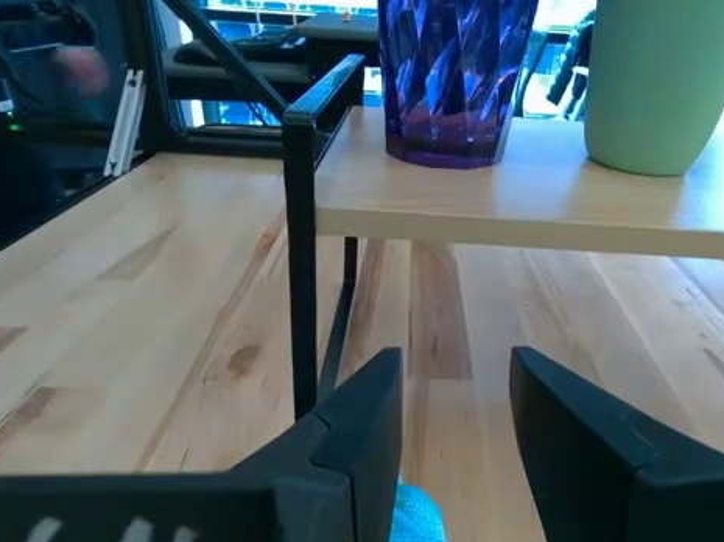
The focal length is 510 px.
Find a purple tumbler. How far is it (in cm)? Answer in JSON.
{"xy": [452, 39], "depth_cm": 21.5}
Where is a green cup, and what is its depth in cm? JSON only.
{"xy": [673, 45], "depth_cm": 21.8}
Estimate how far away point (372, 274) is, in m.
0.449
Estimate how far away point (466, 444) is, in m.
0.287
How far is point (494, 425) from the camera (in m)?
0.301
